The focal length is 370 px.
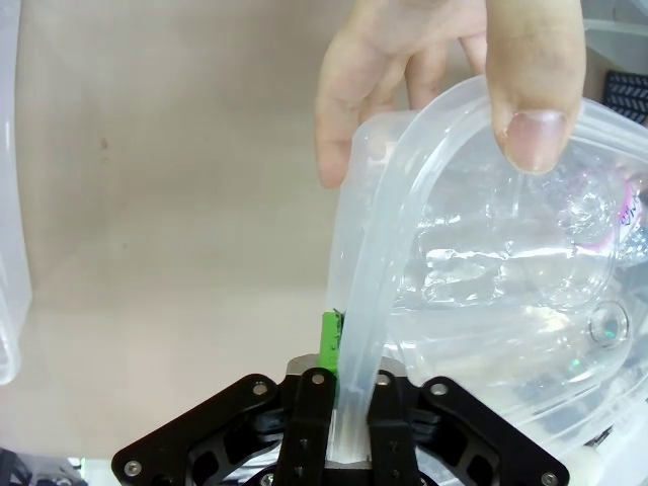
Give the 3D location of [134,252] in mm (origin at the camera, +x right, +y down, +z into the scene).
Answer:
(-170, 4, 298)

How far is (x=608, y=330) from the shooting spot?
10.07 inches

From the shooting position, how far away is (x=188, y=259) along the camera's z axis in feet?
1.040

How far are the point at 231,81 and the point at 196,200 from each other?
10.3cm

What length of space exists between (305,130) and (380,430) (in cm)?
25.8

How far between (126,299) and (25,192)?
0.140 metres

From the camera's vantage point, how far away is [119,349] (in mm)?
336

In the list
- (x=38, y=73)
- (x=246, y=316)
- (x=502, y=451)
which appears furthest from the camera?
(x=246, y=316)

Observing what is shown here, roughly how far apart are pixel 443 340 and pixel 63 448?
1.740 ft

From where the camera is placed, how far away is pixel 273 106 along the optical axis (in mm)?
280

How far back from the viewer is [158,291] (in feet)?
1.054

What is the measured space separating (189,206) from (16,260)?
0.189 metres

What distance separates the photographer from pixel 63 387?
334 mm

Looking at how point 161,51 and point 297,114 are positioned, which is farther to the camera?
point 297,114

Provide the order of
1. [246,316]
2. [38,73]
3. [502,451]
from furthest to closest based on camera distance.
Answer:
[246,316] > [38,73] > [502,451]

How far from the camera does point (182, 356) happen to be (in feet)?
1.186

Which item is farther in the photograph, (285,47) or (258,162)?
(258,162)

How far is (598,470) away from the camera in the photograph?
1.654 feet

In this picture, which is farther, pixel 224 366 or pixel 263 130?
pixel 224 366

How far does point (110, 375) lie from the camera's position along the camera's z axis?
0.346 m

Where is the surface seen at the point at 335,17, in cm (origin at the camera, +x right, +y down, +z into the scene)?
(0.9, -18.8, 25.9)

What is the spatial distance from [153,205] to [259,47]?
0.511 ft

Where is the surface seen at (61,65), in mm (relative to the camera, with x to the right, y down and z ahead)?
(-208, -145, 210)
